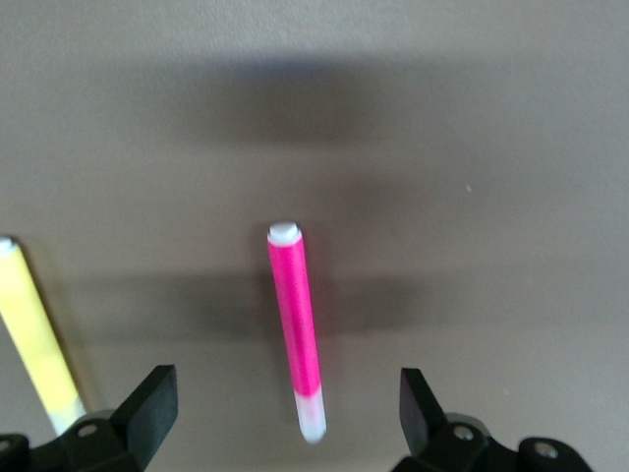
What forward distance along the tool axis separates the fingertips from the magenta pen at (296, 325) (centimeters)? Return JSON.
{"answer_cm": 2.6}

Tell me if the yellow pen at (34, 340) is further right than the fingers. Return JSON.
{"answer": false}

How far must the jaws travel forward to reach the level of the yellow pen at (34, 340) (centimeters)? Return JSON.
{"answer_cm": 2.4}

